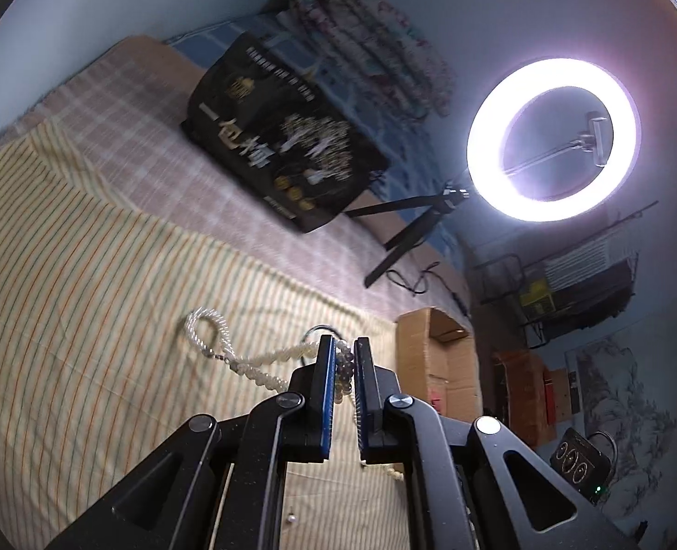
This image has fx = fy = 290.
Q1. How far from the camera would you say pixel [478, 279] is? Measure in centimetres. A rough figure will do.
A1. 204 cm

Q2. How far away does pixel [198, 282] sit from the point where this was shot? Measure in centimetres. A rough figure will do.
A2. 25 cm

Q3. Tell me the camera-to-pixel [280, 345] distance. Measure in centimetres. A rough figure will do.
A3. 29 cm

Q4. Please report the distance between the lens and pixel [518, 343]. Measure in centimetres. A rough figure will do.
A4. 247 cm

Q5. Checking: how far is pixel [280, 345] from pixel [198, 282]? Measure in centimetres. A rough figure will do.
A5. 11 cm

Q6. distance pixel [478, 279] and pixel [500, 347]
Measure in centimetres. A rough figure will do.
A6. 57 cm

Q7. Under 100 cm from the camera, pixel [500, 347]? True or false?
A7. False

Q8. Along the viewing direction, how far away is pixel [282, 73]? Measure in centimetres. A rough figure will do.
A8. 24 cm

